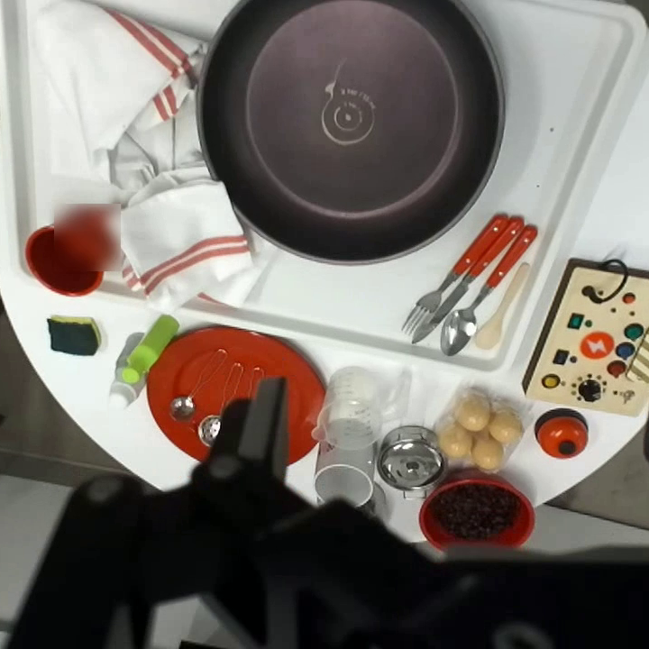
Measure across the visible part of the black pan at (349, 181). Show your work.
True span ≈ 31.2 cm
Edges: (198, 132), (500, 132)
Span in the image = 500 − 198 = 302 px
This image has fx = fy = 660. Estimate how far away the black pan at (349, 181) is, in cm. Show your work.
Depth = focal length × true span ÷ span in the image = 660 × 31.2 ÷ 302 = 68.2 cm
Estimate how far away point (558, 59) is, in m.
0.668
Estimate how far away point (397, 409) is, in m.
0.919
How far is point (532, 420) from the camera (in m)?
0.902
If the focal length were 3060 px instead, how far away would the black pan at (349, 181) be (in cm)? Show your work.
Depth = focal length × true span ÷ span in the image = 3060 × 31.2 ÷ 302 = 316.1 cm
